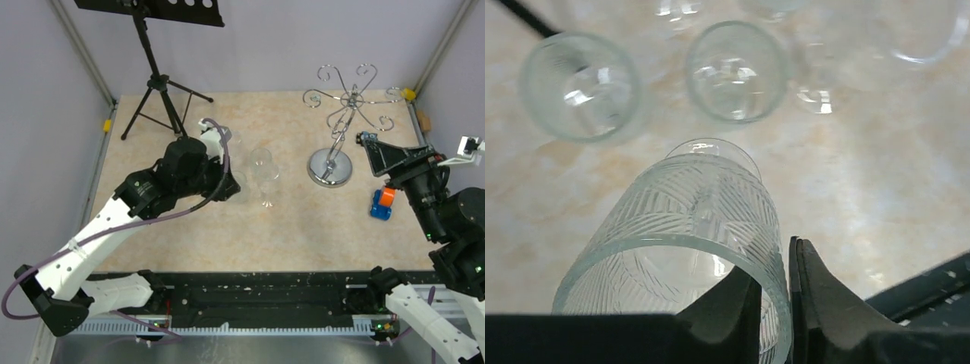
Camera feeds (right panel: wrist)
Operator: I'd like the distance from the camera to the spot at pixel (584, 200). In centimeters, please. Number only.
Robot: 37.3
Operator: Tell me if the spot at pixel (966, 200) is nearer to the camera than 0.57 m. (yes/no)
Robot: Yes.
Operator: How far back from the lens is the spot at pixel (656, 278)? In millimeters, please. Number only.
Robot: 153
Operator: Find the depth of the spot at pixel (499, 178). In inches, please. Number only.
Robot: 14.4
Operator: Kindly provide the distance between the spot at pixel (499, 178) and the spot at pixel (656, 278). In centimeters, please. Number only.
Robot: 27.3
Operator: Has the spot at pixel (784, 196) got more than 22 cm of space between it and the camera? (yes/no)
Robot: Yes.
